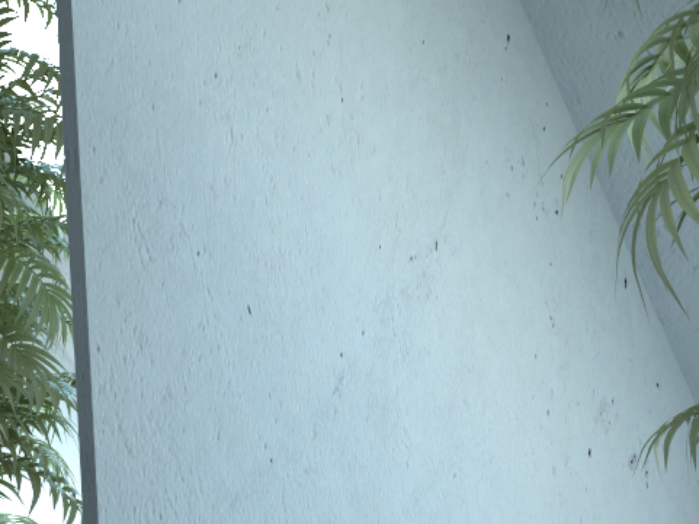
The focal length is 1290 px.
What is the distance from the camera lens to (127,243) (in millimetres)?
1701

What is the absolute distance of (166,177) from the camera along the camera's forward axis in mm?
1754

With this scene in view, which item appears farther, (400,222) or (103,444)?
(400,222)

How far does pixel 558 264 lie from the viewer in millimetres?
2502

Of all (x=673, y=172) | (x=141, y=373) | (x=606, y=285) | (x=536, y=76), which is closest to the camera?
(x=673, y=172)

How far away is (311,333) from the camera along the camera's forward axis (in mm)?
1966

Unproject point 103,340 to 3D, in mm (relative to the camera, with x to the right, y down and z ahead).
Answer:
(-318, 101, 1667)

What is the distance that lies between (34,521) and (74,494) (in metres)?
0.07

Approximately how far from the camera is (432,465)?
218 centimetres

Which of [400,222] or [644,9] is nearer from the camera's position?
[400,222]

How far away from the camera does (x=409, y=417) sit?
214cm

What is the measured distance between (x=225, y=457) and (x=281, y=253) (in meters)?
0.31

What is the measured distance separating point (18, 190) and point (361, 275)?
642mm

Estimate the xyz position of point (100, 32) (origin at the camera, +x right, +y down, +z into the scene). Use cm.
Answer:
(-32, -30, 167)

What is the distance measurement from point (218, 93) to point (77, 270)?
35 centimetres

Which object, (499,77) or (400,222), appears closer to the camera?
(400,222)

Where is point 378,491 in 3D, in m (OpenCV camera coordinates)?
(0.05, 0.37, 2.08)

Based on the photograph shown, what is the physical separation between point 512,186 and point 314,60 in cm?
56

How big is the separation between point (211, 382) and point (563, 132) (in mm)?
1035

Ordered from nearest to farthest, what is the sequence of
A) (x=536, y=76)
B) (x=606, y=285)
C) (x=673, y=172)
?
(x=673, y=172), (x=536, y=76), (x=606, y=285)

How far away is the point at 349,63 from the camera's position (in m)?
2.05

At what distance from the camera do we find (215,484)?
181 cm

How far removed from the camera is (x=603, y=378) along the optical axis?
2.62 m
